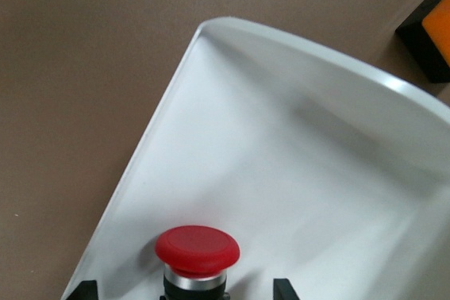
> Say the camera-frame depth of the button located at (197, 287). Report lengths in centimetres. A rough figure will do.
14
